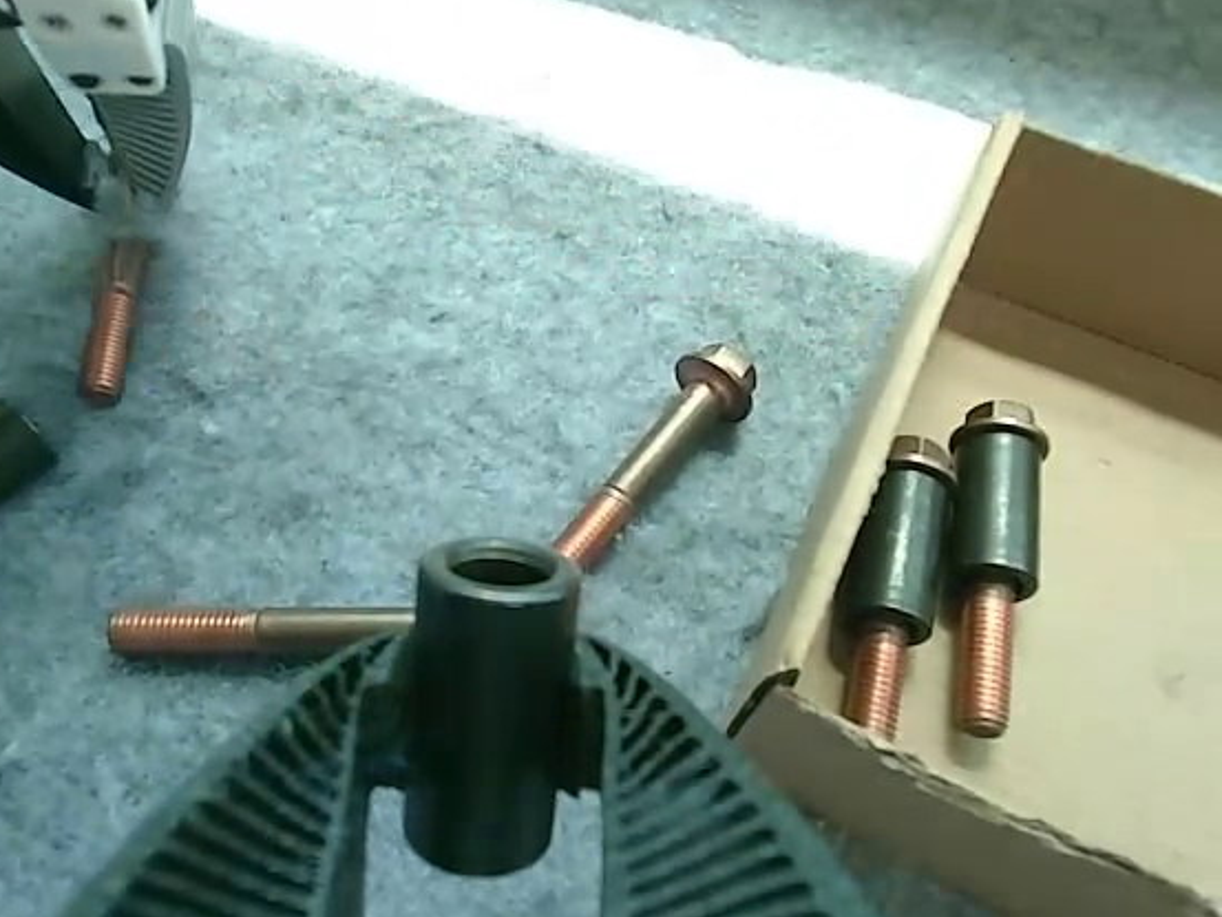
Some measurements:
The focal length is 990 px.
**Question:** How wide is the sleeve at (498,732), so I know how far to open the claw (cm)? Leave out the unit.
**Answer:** 2.2

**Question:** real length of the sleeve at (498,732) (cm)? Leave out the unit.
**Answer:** 4.1

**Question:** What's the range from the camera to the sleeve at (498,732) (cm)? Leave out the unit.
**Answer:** 11.6

